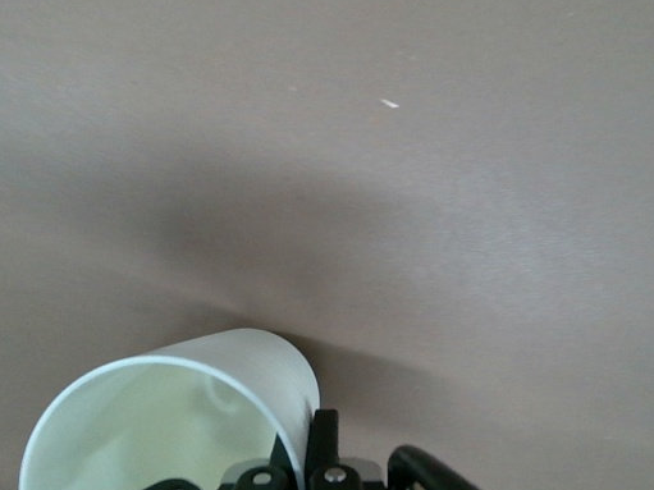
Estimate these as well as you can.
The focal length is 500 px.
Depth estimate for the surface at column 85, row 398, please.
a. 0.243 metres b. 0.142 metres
b
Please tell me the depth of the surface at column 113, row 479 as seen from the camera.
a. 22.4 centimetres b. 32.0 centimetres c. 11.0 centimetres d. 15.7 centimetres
d
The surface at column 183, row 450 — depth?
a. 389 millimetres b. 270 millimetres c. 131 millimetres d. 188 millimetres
d
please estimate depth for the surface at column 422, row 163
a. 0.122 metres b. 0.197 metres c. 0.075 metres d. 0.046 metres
b
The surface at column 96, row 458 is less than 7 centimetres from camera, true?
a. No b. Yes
a
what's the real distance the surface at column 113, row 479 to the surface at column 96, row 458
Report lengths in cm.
1.1 centimetres
